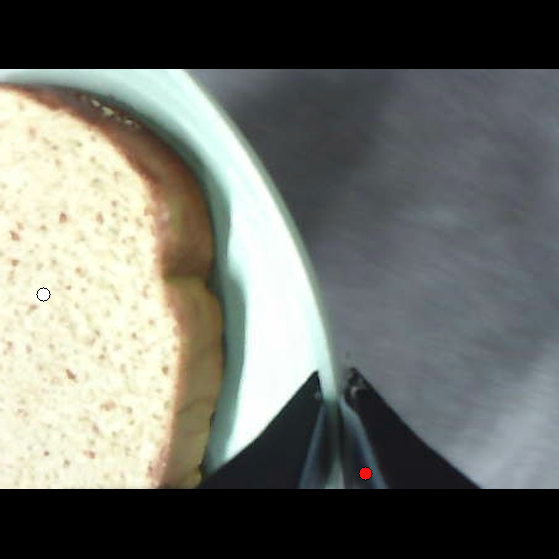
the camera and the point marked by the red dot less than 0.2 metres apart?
yes
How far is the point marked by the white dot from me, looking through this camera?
0.170 metres
